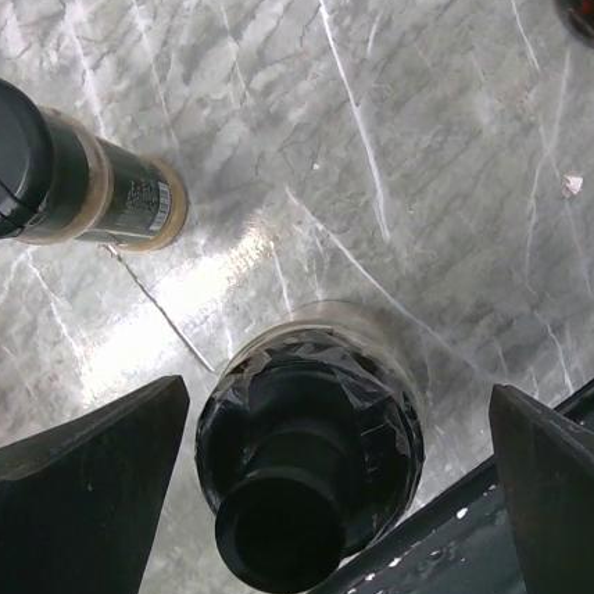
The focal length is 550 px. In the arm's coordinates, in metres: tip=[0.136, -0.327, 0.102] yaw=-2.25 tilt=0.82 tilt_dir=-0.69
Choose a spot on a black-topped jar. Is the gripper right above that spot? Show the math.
Black-topped jar: at (306, 464)
Where the gripper would land: (337, 392)
Offset right in the image ≈ -0.006 m
Offset up in the image ≈ -0.006 m
Image right, in the arm's axes = (cos(yaw), sin(yaw)) = (cos(-2.25), sin(-2.25)) = (-0.628, -0.778)
Image up, in the arm's axes = (-sin(yaw), cos(yaw)) = (0.778, -0.628)
Move = offset right * image right + offset up * image up = -0.006 * (-0.628, -0.778) + (-0.006) * (0.778, -0.628) = (-0.001, 0.008) m
Goal = tip + move = (0.136, -0.327) + (-0.001, 0.008) = (0.135, -0.319) m
Length of the move = sqrt((-0.001)^2 + 0.008^2) = 0.008 m
Lined up (within 0.02 m)? 0.008 < 0.02, so yes
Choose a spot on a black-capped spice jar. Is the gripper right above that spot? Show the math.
Black-capped spice jar: at (45, 161)
Where the gripper would land: (337, 392)
Offset right in the image ≈ -0.073 m
Offset up in the image ≈ 0.060 m
Image right, in the arm's axes = (cos(yaw), sin(yaw)) = (cos(-2.25), sin(-2.25)) = (-0.628, -0.778)
Image up, in the arm's axes = (-sin(yaw), cos(yaw)) = (0.778, -0.628)
Move = offset right * image right + offset up * image up = -0.073 * (-0.628, -0.778) + 0.060 * (0.778, -0.628) = (0.093, 0.019) m
Goal = tip + move = (0.136, -0.327) + (0.093, 0.019) = (0.229, -0.308) m
Length of the move = sqrt(0.093^2 + 0.019^2) = 0.095 m
Lined up (within 0.02 m)? 0.095 >= 0.02, so no
